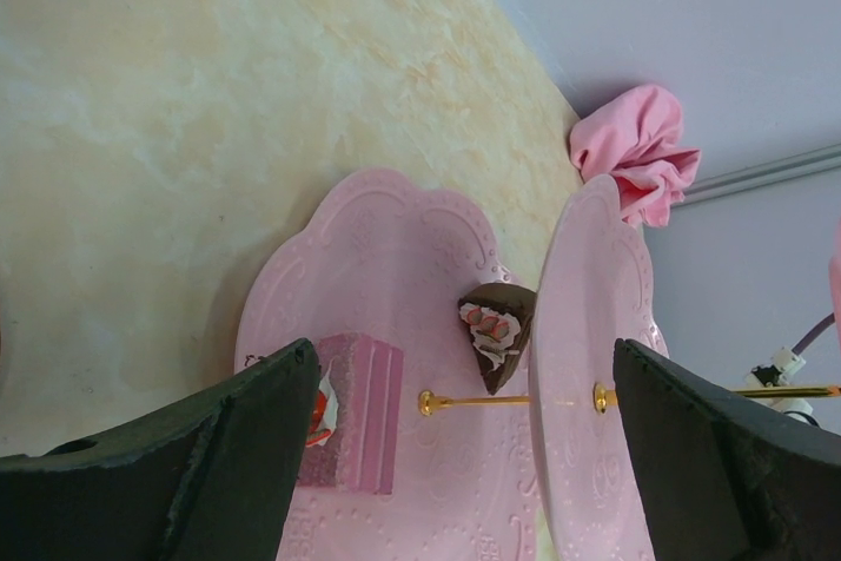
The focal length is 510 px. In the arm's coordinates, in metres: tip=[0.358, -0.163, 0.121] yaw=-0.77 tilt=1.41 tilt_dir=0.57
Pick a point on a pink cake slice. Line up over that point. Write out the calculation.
Pink cake slice: pixel (346, 464)
Going straight down, the gripper lands at: (252, 391)
Error right in the picture ≈ 0.028 m
Error up in the picture ≈ -0.027 m
Picture right, in the arm's axes = (cos(yaw), sin(yaw)) = (cos(-0.77), sin(-0.77)) = (0.718, -0.696)
Picture up, in the arm's axes = (-sin(yaw), cos(yaw)) = (0.696, 0.718)
Move = error right × picture right + error up × picture up = 0.028 × (0.718, -0.696) + (-0.027) × (0.696, 0.718) = (0.001, -0.039) m
Goal = tip + move = (0.358, -0.163) + (0.001, -0.039) = (0.359, -0.202) m
Distance to move = √(0.001² + (-0.039)²) = 0.039 m
Lined up before moving (within 0.02 m)? 0.039 ≥ 0.02, so no
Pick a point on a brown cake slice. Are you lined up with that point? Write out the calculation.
Brown cake slice: pixel (498, 303)
Going straight down, the gripper lands at: (252, 391)
Error right in the picture ≈ 0.146 m
Error up in the picture ≈ 0.079 m
Picture right, in the arm's axes = (cos(yaw), sin(yaw)) = (cos(-0.77), sin(-0.77)) = (0.718, -0.696)
Picture up, in the arm's axes = (-sin(yaw), cos(yaw)) = (0.696, 0.718)
Move = error right × picture right + error up × picture up = 0.146 × (0.718, -0.696) + 0.079 × (0.696, 0.718) = (0.160, -0.045) m
Goal = tip + move = (0.358, -0.163) + (0.160, -0.045) = (0.518, -0.208) m
Distance to move = √(0.160² + (-0.045)²) = 0.166 m
Lined up (within 0.02 m)? 0.166 ≥ 0.02, so no
